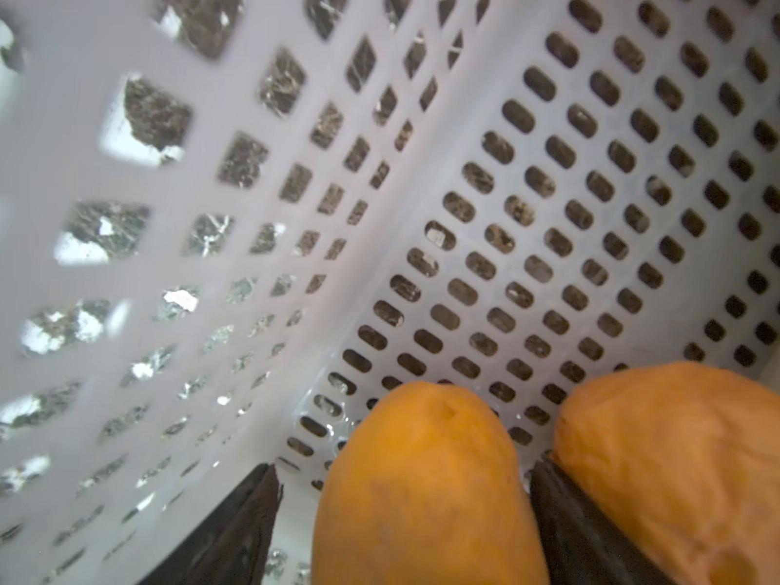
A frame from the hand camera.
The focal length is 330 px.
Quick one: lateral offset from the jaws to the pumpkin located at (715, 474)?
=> right 6.1 centimetres
